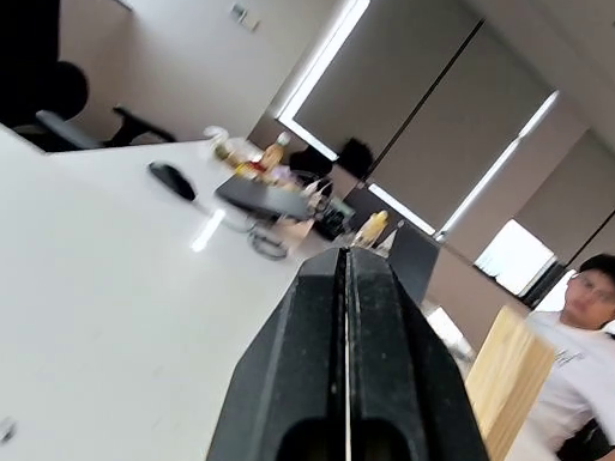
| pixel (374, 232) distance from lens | 140.6 cm |
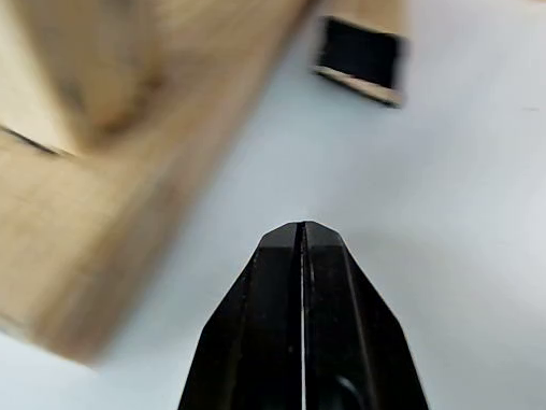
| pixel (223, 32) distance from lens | 12.0 cm |
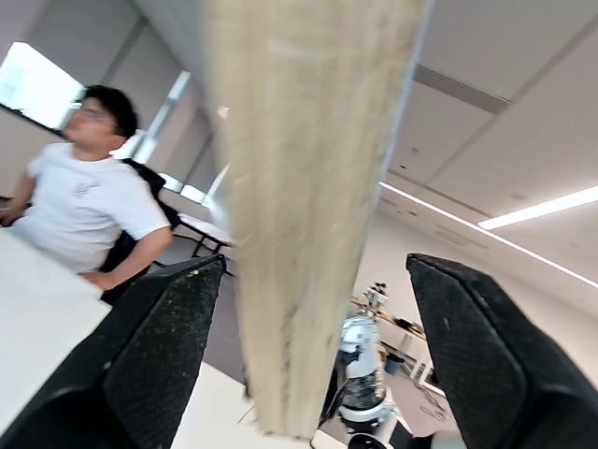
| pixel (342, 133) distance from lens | 7.7 cm |
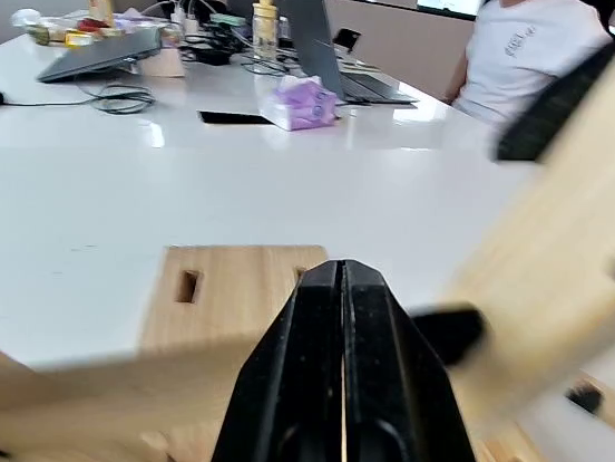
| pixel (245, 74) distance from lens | 101.1 cm |
